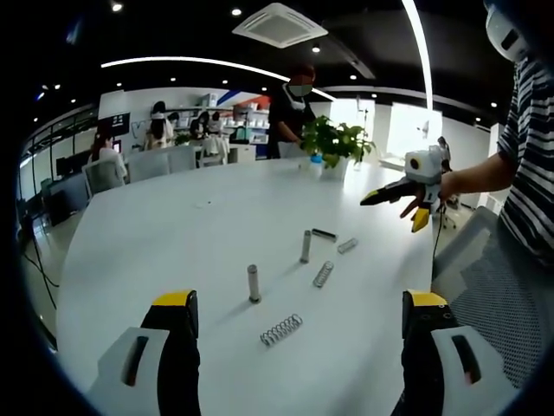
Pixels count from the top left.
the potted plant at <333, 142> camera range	82.2 centimeters
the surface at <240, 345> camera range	15.6 centimeters
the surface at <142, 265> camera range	23.1 centimeters
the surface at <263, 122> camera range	434.9 centimeters
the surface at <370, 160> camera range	387.9 centimeters
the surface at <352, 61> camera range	249.8 centimeters
